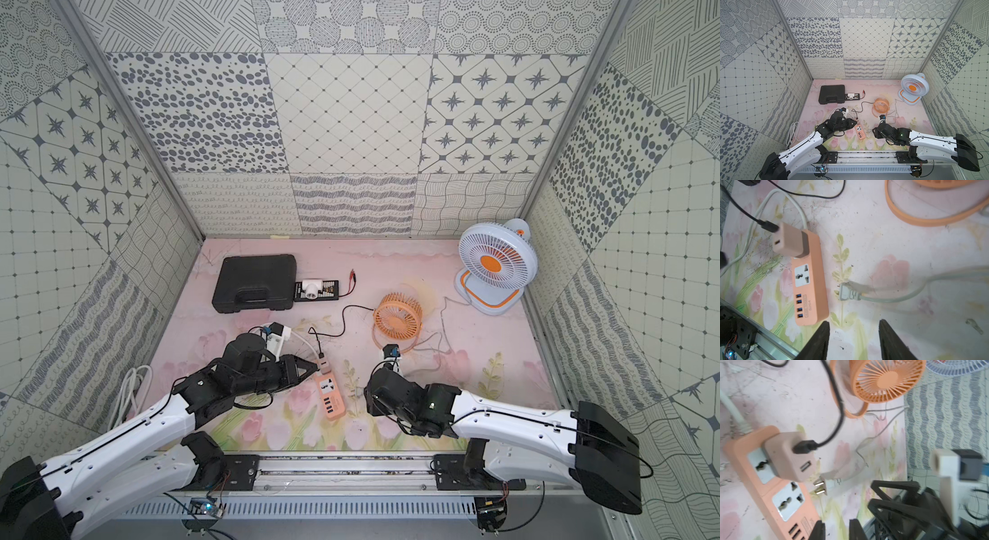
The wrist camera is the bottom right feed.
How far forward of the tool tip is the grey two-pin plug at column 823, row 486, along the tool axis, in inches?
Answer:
Roughly 5 in ahead of the tips.
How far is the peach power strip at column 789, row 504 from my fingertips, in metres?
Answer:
The fingertips are 0.09 m from the peach power strip at column 789, row 504.
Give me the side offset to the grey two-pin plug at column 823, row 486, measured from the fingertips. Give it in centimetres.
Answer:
That's 2 cm left.
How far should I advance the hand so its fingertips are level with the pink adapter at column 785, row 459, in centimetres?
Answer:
Close to 4 cm.
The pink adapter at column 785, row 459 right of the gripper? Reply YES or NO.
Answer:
NO
